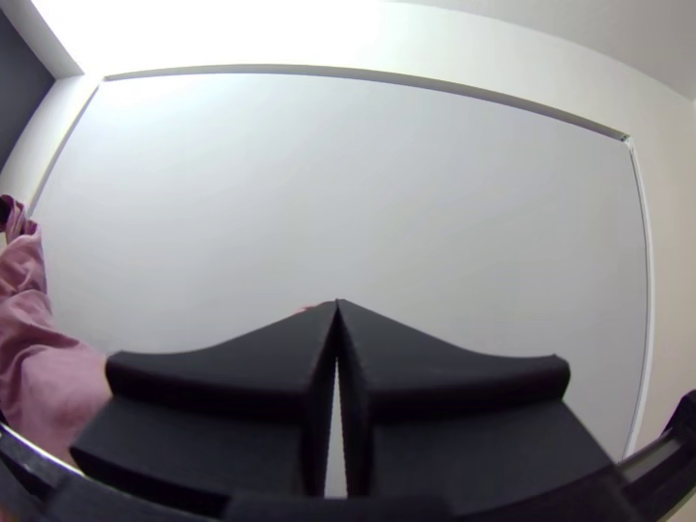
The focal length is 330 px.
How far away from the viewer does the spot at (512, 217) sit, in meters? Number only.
0.640
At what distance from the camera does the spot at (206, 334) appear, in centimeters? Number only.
64.4
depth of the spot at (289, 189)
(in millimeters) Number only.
708
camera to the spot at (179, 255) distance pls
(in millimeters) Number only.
695
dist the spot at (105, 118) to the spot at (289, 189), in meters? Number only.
0.816
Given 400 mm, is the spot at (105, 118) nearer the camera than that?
No.
